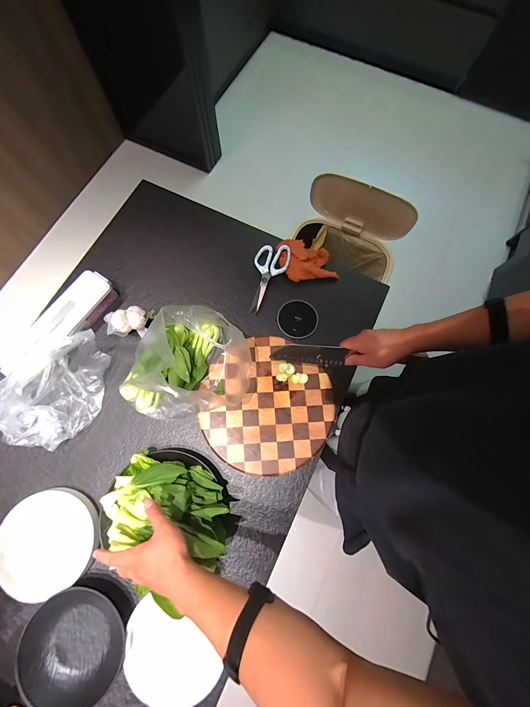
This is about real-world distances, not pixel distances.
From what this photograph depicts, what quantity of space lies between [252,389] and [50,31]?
199.5 centimetres

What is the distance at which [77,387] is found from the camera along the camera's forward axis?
65.5cm

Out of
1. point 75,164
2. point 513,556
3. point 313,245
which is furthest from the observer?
point 75,164

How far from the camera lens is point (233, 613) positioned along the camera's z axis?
13.73 inches

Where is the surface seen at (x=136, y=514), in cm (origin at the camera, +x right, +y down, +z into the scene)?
(-23.2, 29.1, 49.8)

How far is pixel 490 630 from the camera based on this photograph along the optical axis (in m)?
0.17

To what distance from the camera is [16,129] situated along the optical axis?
4.423ft

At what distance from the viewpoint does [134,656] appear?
0.53m

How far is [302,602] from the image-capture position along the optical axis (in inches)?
45.70

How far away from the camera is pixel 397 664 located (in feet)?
3.36

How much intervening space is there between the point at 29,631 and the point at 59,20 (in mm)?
2351

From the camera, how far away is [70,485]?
0.62 meters

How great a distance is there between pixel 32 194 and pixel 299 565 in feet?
7.72

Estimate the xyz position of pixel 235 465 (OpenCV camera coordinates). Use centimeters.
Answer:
(-6.6, 25.2, 61.9)

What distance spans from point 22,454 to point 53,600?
12.01 inches

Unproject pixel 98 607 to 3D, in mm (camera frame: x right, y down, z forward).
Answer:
(-338, 514, 559)

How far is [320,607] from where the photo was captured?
1.15 meters

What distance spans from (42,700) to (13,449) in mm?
465

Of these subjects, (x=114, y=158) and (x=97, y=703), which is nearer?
(x=97, y=703)

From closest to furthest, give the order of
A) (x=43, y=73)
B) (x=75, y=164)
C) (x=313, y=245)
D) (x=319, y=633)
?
(x=319, y=633) < (x=313, y=245) < (x=43, y=73) < (x=75, y=164)

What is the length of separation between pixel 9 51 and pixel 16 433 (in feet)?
5.41

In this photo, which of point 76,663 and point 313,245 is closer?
point 76,663

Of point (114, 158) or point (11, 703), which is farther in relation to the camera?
point (114, 158)
